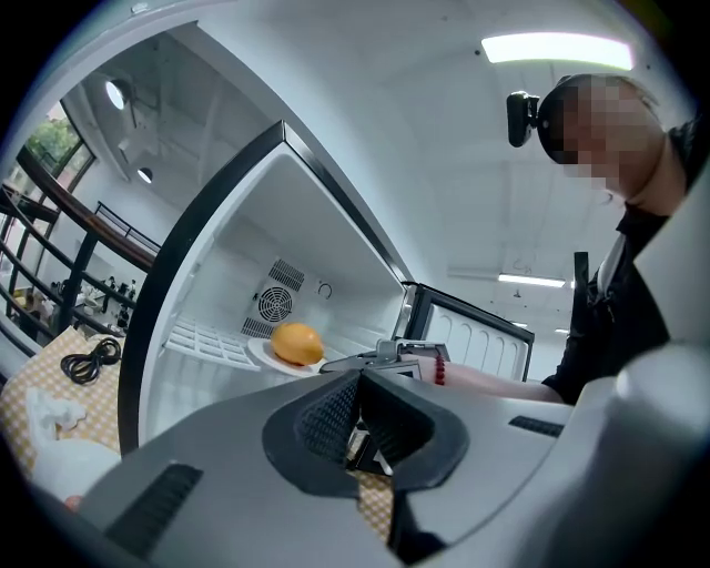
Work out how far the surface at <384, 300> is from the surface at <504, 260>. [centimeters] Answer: Roughly 378.2 centimeters in a straight line.
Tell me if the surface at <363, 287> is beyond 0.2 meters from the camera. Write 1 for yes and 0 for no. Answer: 1
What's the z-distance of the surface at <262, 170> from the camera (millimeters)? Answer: About 134 millimeters.
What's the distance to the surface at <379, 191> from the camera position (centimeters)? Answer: That's 155.9 centimeters.
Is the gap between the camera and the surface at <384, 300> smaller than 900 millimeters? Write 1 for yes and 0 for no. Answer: 1
